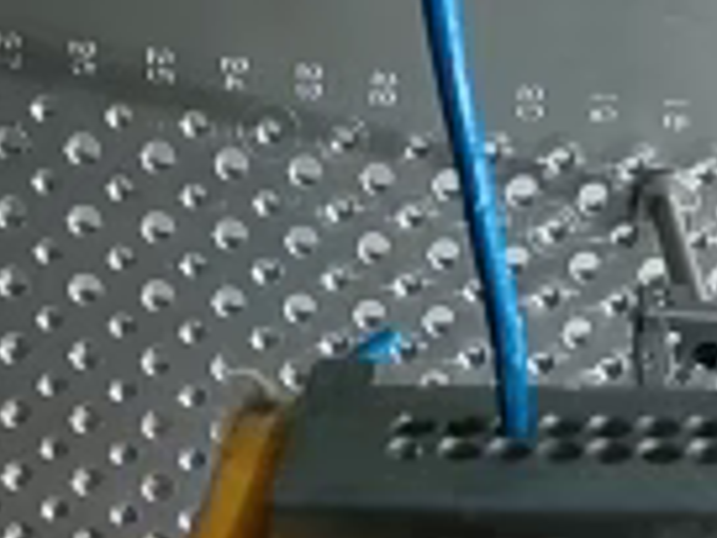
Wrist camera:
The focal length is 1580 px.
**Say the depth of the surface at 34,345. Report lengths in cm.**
49.2 cm

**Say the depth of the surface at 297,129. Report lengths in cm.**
46.5 cm

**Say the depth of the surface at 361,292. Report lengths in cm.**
47.7 cm

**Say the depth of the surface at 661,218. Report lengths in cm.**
44.8 cm

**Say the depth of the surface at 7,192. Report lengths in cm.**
47.9 cm

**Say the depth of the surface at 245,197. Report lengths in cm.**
47.3 cm

